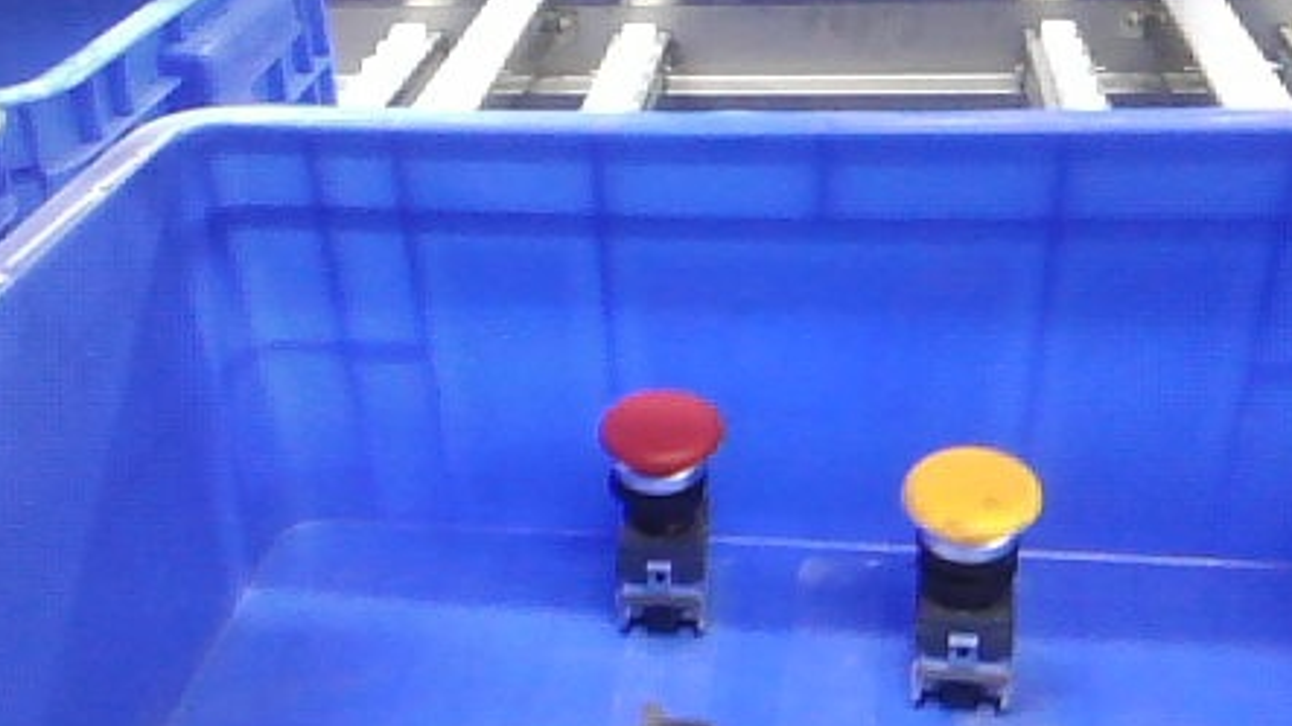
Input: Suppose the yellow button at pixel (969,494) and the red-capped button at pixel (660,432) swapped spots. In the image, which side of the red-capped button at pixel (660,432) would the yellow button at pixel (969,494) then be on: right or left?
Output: left
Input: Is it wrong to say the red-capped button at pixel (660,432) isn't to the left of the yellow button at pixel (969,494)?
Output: yes
